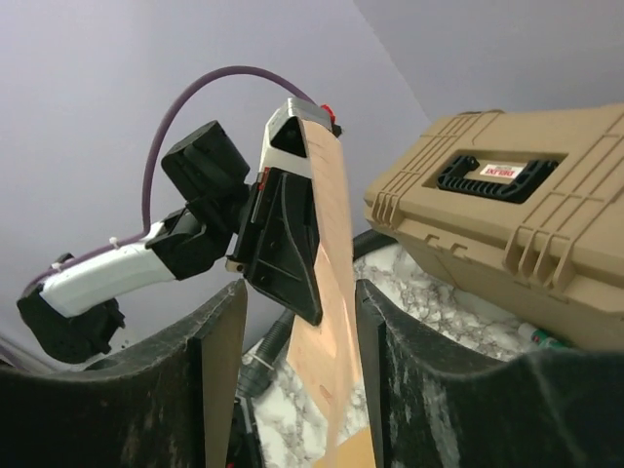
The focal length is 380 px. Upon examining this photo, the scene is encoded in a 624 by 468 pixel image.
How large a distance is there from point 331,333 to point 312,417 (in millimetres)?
474

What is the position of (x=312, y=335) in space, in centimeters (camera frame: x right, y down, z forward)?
(-0.2, 7.0, 26.9)

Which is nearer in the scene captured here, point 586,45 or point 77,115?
point 586,45

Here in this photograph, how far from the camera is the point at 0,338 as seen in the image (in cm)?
73.3

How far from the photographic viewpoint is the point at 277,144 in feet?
1.06

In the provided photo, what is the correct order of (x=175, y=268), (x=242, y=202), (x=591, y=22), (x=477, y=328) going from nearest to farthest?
1. (x=242, y=202)
2. (x=175, y=268)
3. (x=591, y=22)
4. (x=477, y=328)

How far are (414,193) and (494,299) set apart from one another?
19.7cm

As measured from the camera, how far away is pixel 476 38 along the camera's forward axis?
0.63m

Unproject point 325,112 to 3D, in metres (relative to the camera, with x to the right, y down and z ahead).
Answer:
(0.009, -0.106, 0.325)

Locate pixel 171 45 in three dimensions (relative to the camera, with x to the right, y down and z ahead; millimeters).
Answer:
(-281, -374, 740)

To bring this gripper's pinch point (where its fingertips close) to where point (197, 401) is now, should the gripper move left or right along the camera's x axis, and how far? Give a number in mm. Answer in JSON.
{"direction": "left", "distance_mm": 21}

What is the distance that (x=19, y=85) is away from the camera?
0.68m

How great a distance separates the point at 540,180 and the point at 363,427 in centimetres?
42.7

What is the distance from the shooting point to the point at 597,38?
1.540ft

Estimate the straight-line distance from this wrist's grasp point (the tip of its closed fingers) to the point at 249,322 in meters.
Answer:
0.86

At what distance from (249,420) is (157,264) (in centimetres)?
46.5

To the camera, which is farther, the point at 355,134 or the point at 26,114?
the point at 355,134

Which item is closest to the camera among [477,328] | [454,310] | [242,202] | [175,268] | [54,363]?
[242,202]

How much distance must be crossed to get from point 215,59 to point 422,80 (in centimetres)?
44.9

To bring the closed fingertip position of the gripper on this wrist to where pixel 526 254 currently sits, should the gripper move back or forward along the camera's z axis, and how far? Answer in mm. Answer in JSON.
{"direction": "forward", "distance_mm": 202}

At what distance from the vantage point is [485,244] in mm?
421

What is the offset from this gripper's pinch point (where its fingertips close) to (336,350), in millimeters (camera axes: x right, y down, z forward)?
(20, 54, 98)

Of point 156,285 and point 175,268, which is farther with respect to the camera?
point 156,285

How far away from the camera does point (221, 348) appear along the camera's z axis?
107mm

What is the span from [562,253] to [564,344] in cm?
21.6

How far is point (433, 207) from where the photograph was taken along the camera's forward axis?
486 mm

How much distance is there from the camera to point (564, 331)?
0.44 meters
